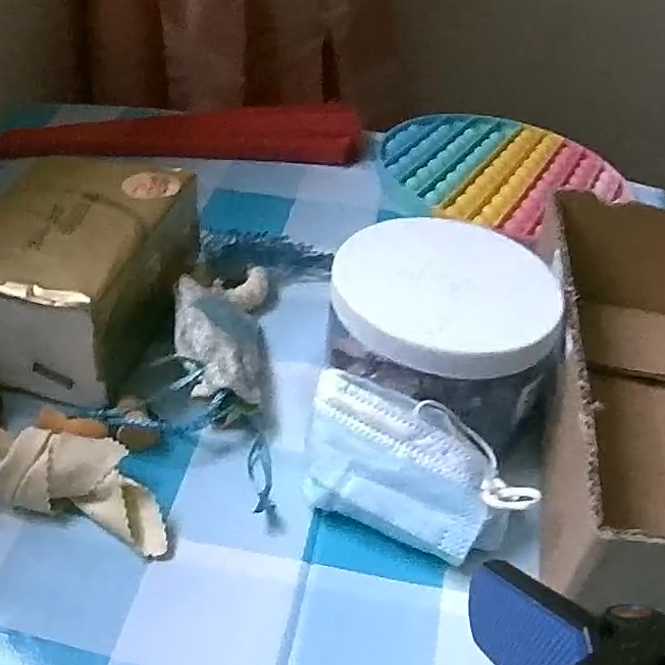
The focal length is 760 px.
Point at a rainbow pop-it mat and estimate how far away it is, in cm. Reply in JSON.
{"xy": [497, 175], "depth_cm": 49.8}
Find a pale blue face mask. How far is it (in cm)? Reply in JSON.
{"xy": [406, 473], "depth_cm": 26.8}
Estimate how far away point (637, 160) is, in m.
1.110
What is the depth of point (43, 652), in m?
0.248
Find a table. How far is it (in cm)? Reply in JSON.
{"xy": [153, 635], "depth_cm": 25.4}
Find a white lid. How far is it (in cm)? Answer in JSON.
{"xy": [441, 297], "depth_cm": 28.8}
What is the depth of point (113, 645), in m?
0.251
